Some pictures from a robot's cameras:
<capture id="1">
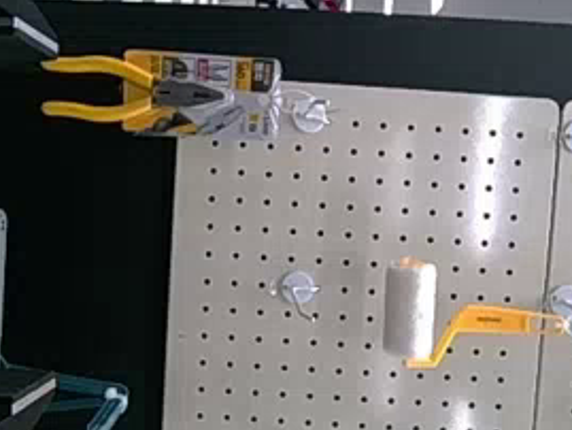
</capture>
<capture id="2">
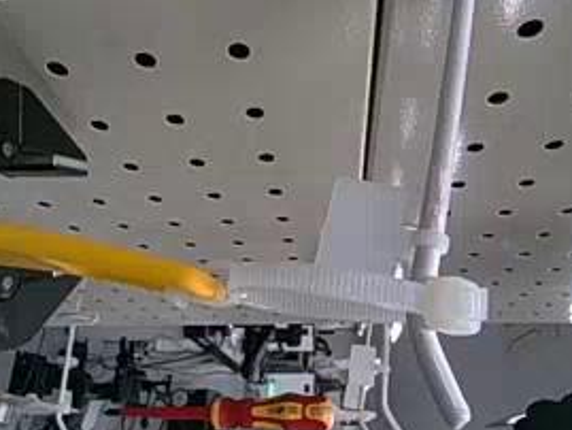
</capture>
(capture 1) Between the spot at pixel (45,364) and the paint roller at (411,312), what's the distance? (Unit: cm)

39.5 cm.

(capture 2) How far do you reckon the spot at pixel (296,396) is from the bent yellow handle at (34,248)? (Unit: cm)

33.4 cm.

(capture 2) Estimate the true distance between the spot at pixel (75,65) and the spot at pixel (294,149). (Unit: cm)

8.4 cm.

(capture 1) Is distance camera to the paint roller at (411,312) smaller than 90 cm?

Yes.

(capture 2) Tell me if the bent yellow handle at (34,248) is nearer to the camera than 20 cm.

Yes.

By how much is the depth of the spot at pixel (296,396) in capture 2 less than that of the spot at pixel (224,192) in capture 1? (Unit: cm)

10.5 cm.

